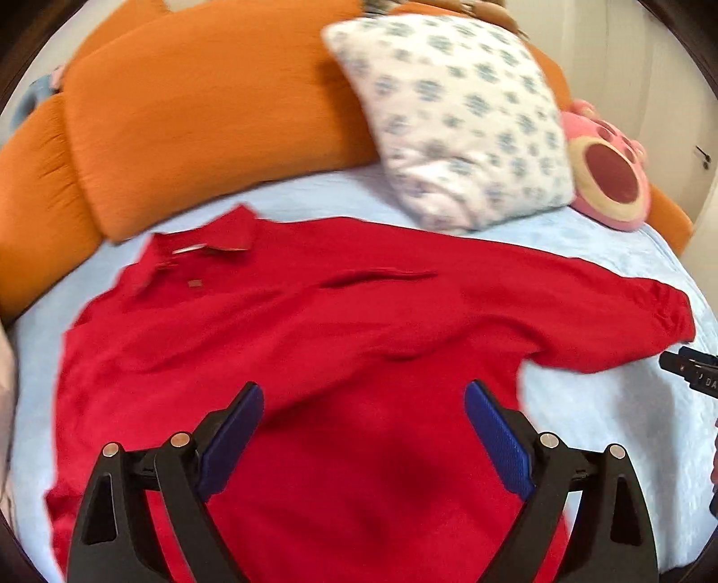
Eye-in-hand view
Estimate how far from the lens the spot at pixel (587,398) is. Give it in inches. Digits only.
8.4

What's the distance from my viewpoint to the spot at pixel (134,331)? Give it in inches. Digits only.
9.0

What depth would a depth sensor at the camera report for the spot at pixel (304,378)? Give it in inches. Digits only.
8.1

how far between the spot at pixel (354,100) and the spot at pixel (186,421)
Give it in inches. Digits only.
20.2

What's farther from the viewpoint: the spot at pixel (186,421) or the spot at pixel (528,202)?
spot at pixel (528,202)

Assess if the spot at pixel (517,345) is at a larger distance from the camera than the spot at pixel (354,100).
no

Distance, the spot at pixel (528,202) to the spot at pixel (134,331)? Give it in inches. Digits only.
22.7

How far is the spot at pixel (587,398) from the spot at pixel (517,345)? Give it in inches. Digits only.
4.6

